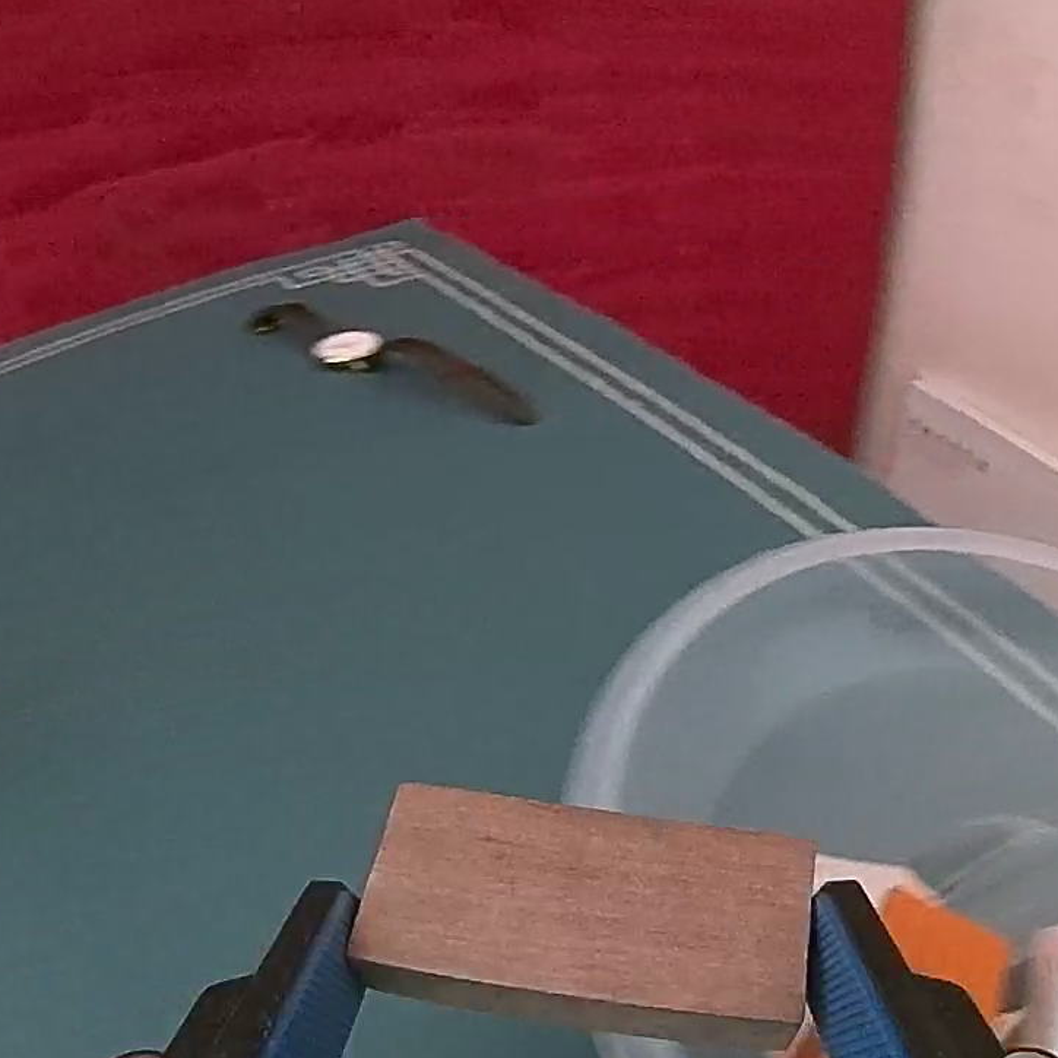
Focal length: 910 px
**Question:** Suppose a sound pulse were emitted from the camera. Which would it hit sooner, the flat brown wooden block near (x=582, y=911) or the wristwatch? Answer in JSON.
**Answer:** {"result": "the flat brown wooden block"}

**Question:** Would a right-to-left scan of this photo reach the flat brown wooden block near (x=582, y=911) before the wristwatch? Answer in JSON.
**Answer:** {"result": "yes"}

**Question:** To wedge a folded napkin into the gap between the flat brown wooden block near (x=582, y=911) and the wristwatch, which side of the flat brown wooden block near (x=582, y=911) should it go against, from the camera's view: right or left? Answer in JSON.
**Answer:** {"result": "left"}

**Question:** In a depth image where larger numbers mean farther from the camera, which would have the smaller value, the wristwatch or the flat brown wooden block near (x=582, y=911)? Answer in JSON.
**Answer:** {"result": "the flat brown wooden block"}

